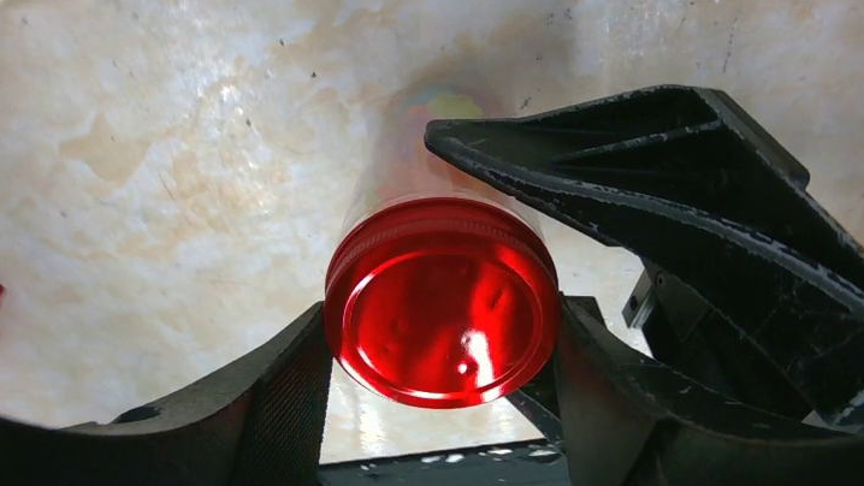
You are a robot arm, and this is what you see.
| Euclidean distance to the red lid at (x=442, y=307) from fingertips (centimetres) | 1.8 |
